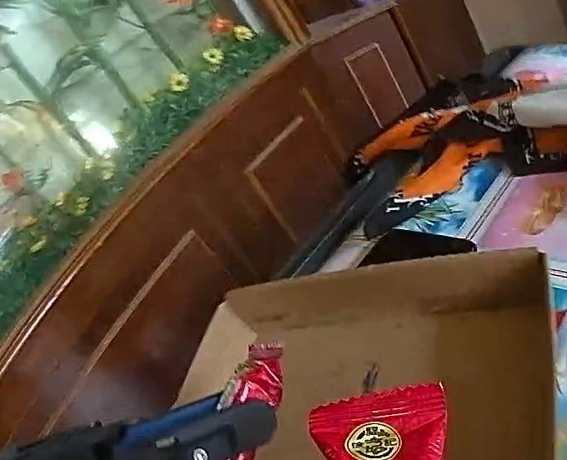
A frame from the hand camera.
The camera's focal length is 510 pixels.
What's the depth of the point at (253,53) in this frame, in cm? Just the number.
124.6
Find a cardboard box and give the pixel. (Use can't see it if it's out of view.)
(443,332)
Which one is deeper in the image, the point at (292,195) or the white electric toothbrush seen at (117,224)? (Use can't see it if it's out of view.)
can't see it
